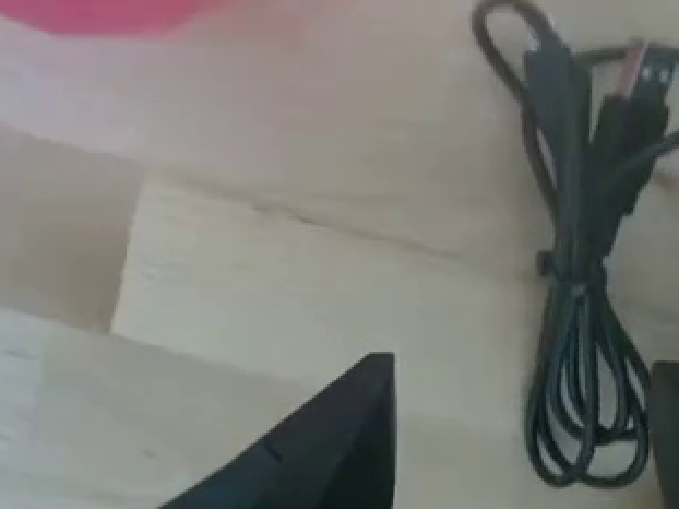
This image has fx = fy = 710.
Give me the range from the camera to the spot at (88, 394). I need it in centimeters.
20.2 cm
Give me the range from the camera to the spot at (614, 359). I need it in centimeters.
17.2 cm
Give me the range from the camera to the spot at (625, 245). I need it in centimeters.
16.8 cm
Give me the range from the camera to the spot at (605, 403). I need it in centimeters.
17.7 cm
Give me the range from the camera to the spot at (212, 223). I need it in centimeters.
18.5 cm
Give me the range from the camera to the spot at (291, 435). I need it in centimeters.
7.3 cm
